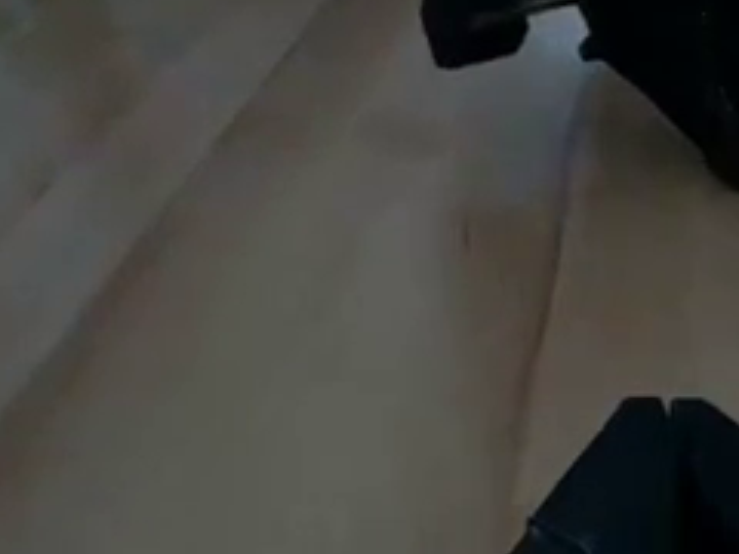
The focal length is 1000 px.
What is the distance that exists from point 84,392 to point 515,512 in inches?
4.92

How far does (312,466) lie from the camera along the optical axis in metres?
0.25

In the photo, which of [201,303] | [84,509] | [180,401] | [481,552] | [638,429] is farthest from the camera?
[201,303]

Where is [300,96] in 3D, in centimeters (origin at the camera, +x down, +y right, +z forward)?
(-7.3, -2.6, 42.1)

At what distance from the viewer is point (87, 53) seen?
18.71 inches

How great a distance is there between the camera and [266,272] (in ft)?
1.06

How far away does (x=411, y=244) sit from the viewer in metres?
0.33

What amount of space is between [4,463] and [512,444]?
4.97 inches

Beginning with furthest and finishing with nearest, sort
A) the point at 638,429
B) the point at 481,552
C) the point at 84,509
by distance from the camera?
the point at 84,509 > the point at 481,552 > the point at 638,429

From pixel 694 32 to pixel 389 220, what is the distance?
0.388 ft

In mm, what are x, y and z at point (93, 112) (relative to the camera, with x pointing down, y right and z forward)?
(-66, -107, 428)

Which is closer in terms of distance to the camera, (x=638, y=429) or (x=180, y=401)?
(x=638, y=429)

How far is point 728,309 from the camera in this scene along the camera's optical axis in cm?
28.0

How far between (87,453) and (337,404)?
62 millimetres

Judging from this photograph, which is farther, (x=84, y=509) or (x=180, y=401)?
(x=180, y=401)

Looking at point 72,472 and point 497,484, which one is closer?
point 497,484

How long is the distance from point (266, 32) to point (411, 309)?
8.84 inches

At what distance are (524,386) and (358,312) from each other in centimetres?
5.9

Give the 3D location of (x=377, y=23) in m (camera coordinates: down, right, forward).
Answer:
(-0.119, 0.005, 0.478)

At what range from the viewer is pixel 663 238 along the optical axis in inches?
12.30

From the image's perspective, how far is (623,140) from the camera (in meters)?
0.37

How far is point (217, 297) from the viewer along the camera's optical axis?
31.6 centimetres

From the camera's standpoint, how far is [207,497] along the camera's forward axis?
0.25 metres
